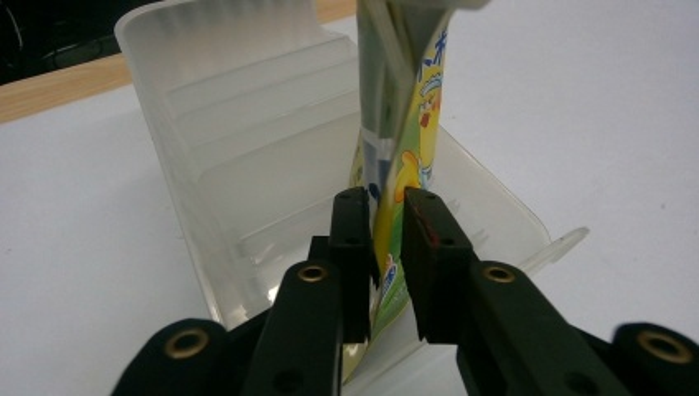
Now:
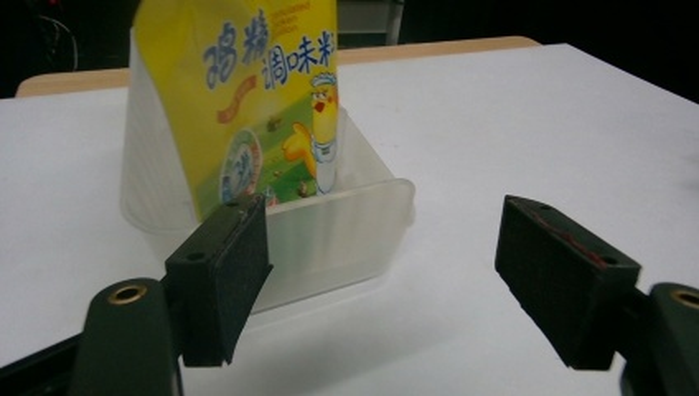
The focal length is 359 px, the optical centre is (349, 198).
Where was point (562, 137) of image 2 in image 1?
[640, 74]
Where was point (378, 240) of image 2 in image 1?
hidden
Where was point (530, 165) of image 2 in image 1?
[616, 119]
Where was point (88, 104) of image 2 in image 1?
[74, 123]
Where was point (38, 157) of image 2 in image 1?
[40, 211]
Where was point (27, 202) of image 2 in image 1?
[48, 279]
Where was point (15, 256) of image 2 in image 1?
[62, 360]
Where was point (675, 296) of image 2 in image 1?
on the gripper
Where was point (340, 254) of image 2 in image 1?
hidden
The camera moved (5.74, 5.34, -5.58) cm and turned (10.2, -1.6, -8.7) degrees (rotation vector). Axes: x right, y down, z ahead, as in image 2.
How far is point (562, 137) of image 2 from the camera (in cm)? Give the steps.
Same point in image 1: (640, 74)
Lens distortion: small
Without the rotation = (640, 74) rotated by (-10.2, 1.6, 8.7) degrees = (657, 185)
Disparity in x = 657 - 562 = 95 px
Pixels from centre = 657 - 349 = 308 px
Depth = (focal length · move right - pixels from centre · move ahead) / disparity = (359 · 5.74 - 308 · (-5.58)) / 95 = (2060.66 - (-1718.64)) / 95 = 3779.3 / 95 = 39.8 cm
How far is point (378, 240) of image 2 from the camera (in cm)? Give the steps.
Same point in image 1: hidden, so can't triangulate
Estimated depth ≈ 20.1 cm
